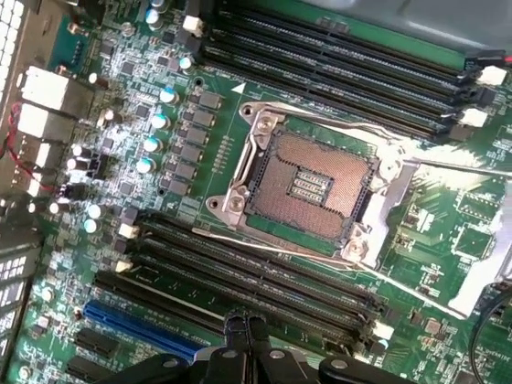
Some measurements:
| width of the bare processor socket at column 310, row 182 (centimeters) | 6 |
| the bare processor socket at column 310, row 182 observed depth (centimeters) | 20 |
